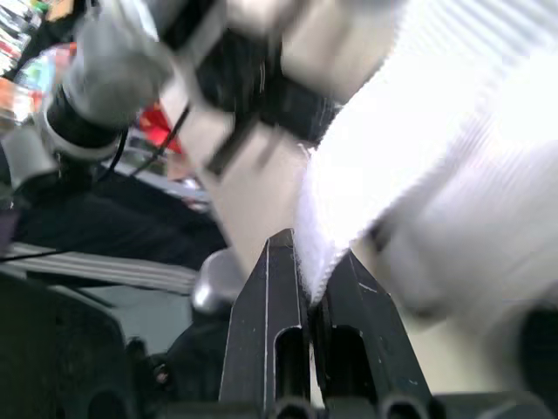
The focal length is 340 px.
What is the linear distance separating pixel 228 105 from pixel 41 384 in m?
0.196

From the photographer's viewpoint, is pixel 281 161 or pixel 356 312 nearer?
pixel 356 312

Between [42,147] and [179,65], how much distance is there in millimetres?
163

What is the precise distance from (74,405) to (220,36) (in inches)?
8.92

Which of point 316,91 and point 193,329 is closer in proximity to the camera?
point 316,91

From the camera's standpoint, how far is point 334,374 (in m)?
0.063

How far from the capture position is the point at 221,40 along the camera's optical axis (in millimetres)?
161

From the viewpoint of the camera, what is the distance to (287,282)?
70 millimetres

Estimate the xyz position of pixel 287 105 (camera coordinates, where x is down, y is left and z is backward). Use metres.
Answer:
(-0.055, -0.004, -0.175)

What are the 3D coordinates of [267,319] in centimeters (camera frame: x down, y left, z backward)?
(2.0, 0.2, -6.3)

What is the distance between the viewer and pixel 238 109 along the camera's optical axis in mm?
174

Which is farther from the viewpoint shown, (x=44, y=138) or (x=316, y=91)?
(x=44, y=138)

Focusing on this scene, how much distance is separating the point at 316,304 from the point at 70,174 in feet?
0.913

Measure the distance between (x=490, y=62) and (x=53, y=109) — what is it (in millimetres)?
268

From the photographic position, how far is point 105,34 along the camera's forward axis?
0.199 m

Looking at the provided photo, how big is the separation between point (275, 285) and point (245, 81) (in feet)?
0.417

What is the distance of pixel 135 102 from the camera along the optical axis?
0.763 ft

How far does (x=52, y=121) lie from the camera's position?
24.7cm

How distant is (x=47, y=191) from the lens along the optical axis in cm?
28.0

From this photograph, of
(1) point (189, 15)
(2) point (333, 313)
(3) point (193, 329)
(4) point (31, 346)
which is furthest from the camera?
(3) point (193, 329)

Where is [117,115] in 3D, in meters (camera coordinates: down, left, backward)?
(-0.068, 0.114, -0.240)

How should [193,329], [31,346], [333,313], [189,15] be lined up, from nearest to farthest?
[333,313]
[189,15]
[31,346]
[193,329]

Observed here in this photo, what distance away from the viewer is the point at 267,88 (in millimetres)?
174
